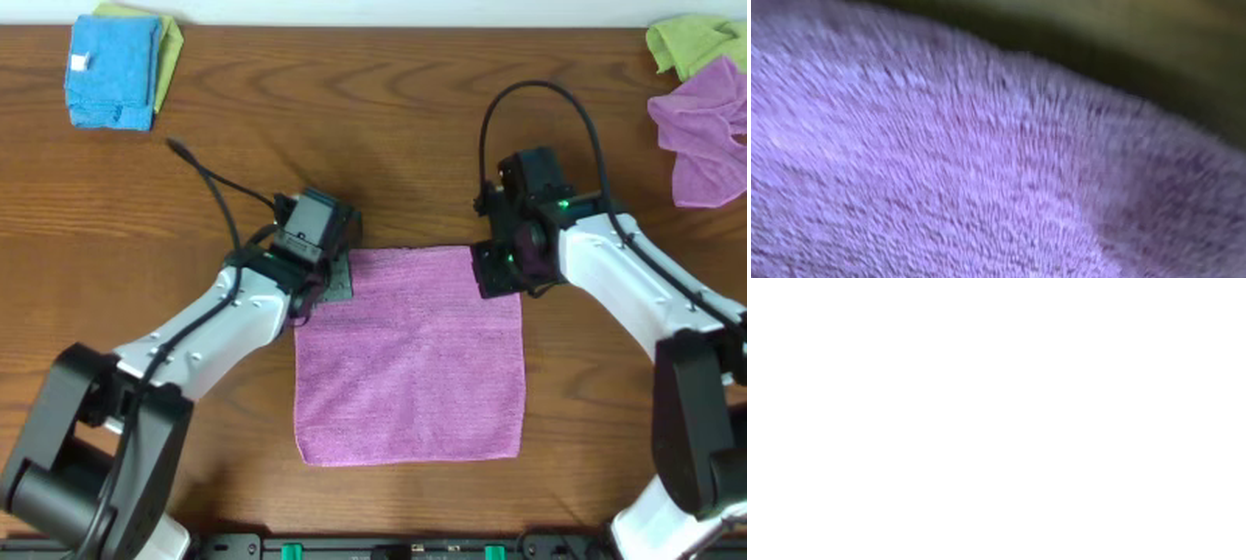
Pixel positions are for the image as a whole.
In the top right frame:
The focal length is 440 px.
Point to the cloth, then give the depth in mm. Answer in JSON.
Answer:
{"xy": [872, 191], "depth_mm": 128}

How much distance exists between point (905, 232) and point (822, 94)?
0.145 ft

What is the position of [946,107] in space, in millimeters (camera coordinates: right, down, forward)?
(-13, -8, 116)

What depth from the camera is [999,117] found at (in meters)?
0.113

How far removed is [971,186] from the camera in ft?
0.392

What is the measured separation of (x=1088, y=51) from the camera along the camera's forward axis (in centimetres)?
11.0

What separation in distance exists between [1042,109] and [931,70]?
0.099 ft

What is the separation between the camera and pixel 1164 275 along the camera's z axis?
0.111 metres

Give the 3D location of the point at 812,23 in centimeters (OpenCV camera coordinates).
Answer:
(-4.9, -3.1, 12.6)

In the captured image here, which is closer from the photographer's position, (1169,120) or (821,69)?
(1169,120)

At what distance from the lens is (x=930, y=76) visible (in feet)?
0.383

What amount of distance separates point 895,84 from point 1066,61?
1.78 inches

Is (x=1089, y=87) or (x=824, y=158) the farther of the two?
(x=824, y=158)

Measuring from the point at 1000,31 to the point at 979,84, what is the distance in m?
0.015

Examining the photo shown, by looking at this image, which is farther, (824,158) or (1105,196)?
(824,158)

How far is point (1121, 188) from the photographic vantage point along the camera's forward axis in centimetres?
10.9

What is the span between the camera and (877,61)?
121 millimetres

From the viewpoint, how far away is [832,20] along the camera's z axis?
124 mm
